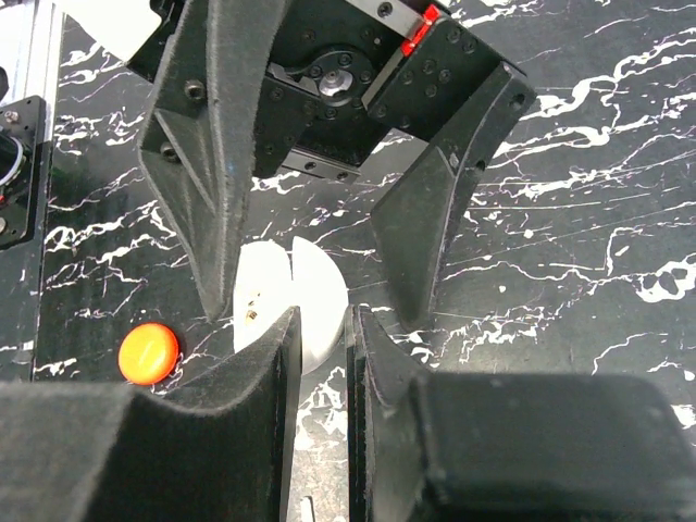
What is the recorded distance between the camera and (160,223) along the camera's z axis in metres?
0.409

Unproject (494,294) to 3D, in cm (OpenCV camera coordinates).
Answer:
(10.8, 2.2, 31.7)

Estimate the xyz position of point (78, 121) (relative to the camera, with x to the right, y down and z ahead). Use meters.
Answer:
(-0.310, -0.165, 0.486)

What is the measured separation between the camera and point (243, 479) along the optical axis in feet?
0.192

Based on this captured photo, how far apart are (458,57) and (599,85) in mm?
255

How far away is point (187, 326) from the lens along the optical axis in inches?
14.32

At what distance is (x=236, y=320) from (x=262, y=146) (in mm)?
80

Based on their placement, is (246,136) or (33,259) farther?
(33,259)

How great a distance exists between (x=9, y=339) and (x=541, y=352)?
0.470m

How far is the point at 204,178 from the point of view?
146mm

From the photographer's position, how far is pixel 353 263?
1.147 ft

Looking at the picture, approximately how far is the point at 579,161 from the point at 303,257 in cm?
28.4

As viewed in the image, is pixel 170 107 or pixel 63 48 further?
pixel 63 48

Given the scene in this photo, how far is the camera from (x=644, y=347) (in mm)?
283

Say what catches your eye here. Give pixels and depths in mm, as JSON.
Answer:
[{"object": "case", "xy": [273, 306], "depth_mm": 150}]

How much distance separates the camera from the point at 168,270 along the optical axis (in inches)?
15.27

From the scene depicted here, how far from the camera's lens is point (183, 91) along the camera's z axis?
0.146 meters
